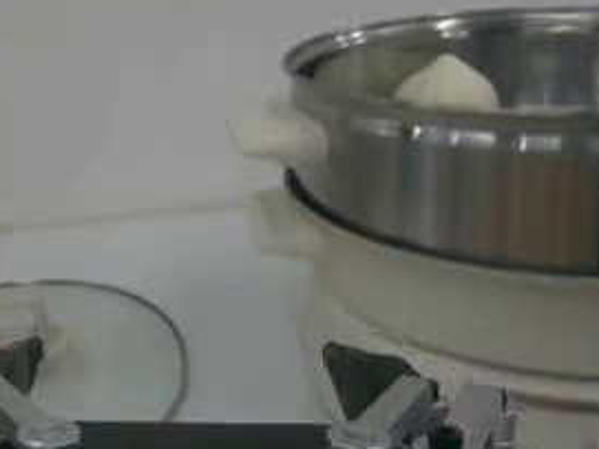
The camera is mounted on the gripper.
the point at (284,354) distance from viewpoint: 55.8 centimetres
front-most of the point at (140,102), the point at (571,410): the point at (571,410)
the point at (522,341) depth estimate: 37.5 centimetres
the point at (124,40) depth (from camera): 70.5 centimetres
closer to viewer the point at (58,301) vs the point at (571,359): the point at (571,359)
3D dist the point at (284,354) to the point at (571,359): 23.1 centimetres
